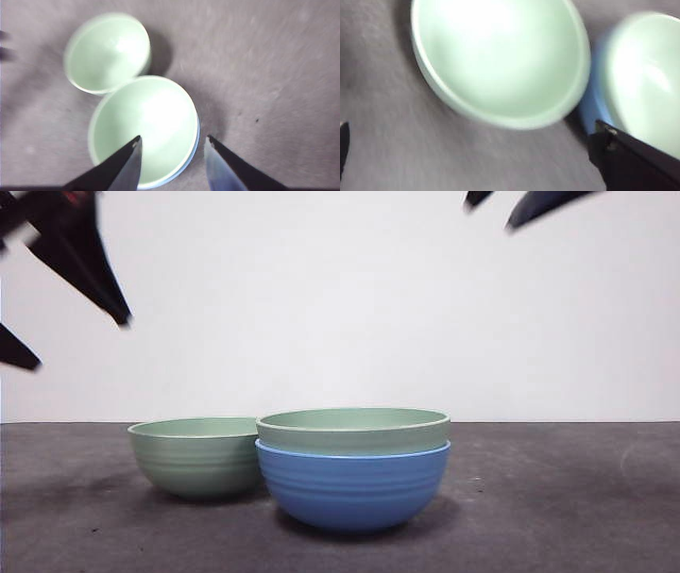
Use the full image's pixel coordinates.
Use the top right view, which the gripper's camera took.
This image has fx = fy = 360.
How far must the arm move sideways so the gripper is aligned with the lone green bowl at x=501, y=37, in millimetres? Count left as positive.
-26
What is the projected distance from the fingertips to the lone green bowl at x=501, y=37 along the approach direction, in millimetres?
182
